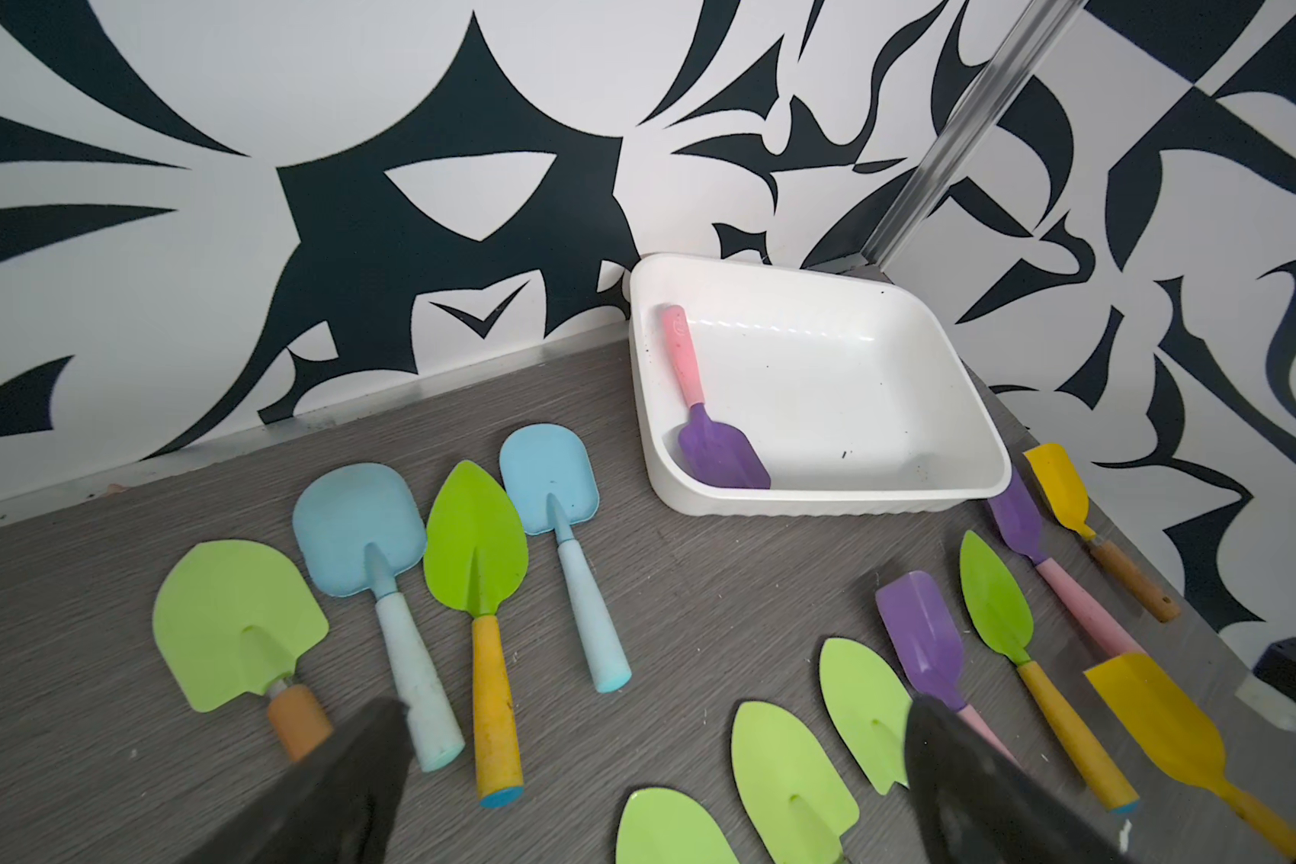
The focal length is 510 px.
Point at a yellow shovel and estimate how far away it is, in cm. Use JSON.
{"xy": [1159, 716], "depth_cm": 39.5}
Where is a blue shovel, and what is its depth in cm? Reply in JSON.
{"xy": [550, 484], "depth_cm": 40.9}
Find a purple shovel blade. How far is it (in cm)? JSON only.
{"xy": [911, 602], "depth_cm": 43.1}
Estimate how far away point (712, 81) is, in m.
0.41
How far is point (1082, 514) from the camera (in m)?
0.56
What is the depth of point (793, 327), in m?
0.58
